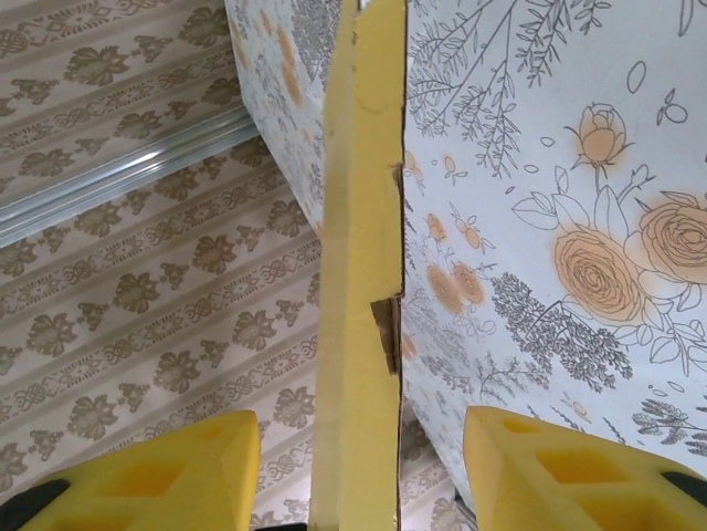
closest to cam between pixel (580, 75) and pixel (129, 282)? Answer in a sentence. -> Of pixel (129, 282) and pixel (580, 75), the one nearer the lens is pixel (580, 75).
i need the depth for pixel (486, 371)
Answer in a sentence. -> Seen from the camera, pixel (486, 371) lies at a depth of 12.1 inches.
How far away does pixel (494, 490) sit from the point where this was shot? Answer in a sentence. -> Pixel (494, 490) has a depth from the camera of 3.0 inches.
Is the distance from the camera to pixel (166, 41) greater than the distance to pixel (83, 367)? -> No
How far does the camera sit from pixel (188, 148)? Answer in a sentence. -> The depth of pixel (188, 148) is 27.9 inches.
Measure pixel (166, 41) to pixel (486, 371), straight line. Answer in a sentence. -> Pixel (166, 41) and pixel (486, 371) are 20.1 inches apart.
